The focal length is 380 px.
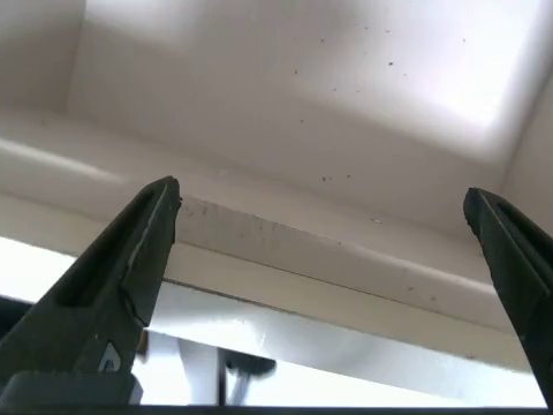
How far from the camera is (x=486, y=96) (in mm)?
269

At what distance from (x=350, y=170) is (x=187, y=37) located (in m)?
0.150

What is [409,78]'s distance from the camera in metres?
0.268

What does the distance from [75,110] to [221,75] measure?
0.106 m

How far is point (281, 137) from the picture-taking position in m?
0.282

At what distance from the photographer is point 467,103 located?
0.271 meters

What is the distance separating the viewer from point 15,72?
0.730 ft

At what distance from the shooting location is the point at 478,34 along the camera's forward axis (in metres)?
0.256

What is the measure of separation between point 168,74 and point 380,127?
158 mm

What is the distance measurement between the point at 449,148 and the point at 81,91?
27.2 centimetres

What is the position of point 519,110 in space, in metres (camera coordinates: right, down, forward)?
(0.181, -0.073, 0.270)

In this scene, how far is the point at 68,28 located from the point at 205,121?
103 millimetres

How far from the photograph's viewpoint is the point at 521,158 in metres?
0.273

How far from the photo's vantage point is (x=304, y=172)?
289 mm

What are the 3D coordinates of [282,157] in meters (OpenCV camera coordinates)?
(0.006, -0.038, 0.286)

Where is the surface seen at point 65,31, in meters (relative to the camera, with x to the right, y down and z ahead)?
(-0.136, -0.114, 0.251)

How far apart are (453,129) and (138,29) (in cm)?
23.7

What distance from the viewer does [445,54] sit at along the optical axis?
26.2 cm
